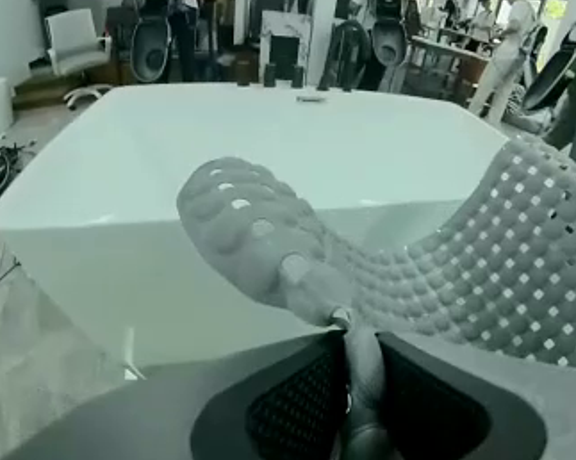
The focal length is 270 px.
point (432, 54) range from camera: 2.63 meters.
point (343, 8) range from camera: 2.35 meters.
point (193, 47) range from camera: 1.88 meters.
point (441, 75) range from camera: 2.91 meters.
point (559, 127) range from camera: 1.01 meters.
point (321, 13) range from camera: 2.37 meters.
